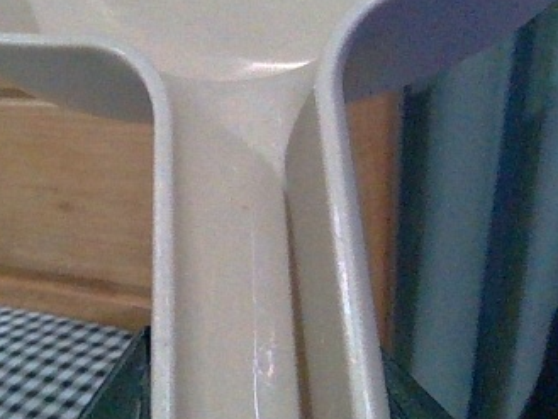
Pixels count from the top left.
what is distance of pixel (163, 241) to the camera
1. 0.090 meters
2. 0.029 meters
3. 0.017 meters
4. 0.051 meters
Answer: 1
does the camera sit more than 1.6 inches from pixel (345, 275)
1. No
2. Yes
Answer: 2
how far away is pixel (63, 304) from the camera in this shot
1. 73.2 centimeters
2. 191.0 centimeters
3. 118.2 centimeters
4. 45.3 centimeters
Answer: 1
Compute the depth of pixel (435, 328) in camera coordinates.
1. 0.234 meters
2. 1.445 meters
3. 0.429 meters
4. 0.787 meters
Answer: 4
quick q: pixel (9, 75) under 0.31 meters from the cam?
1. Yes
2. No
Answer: 1
